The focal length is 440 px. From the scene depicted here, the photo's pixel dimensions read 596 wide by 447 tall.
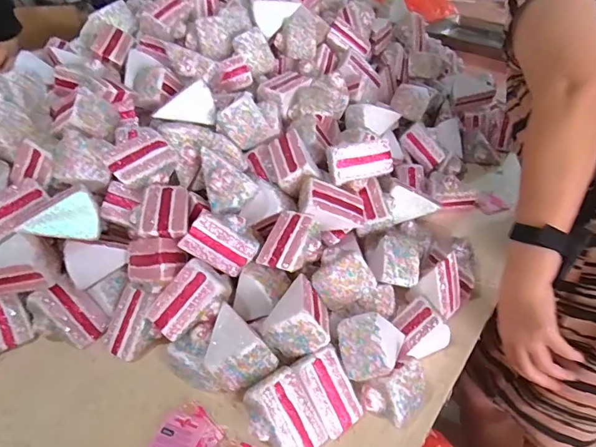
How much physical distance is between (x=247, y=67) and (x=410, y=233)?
0.41 metres

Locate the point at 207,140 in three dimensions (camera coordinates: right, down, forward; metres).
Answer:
(-0.129, -0.119, 0.648)

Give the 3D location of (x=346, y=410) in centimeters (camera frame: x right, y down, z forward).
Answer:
(5.7, 21.5, 50.8)

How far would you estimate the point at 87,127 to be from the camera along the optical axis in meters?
0.62

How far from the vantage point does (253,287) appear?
55.8 cm

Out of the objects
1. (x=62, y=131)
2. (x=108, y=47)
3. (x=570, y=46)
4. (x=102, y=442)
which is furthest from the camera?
(x=108, y=47)

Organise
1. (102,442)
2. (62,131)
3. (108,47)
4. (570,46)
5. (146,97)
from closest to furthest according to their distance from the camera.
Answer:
(102,442) < (570,46) < (62,131) < (146,97) < (108,47)

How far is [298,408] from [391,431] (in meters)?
0.11

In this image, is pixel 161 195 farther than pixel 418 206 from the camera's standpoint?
No

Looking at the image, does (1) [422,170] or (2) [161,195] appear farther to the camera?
(1) [422,170]

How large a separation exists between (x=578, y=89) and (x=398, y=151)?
0.33m

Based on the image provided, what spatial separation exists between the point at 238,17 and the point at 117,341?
60.2cm

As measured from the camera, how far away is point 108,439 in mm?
501

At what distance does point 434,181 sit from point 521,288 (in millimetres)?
324

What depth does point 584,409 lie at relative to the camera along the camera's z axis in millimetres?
661

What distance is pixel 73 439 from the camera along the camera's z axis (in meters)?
0.50

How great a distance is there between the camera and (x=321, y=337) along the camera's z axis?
0.49 m

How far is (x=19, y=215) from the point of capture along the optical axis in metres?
0.59

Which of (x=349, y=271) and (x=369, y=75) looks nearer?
(x=349, y=271)

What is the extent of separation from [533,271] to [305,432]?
0.34m

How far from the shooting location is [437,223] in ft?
2.69

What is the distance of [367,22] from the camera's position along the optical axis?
0.98 meters

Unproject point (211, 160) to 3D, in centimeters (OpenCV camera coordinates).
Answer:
(-11.3, -8.4, 59.9)
